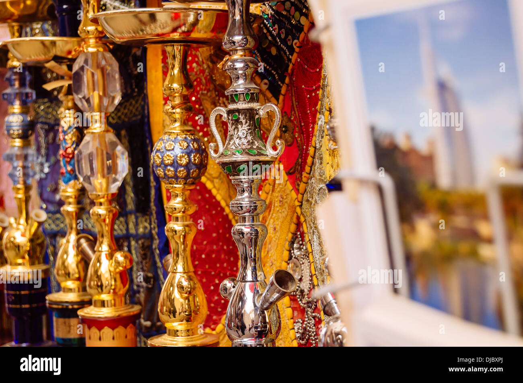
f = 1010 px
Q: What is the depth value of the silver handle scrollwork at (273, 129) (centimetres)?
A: Approximately 120 centimetres
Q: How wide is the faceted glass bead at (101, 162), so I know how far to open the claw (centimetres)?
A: Approximately 8 centimetres
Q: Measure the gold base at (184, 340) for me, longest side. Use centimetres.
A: Approximately 9 centimetres
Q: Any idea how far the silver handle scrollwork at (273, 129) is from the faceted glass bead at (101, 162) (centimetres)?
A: Approximately 34 centimetres
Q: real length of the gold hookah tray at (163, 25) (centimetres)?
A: Approximately 17 centimetres
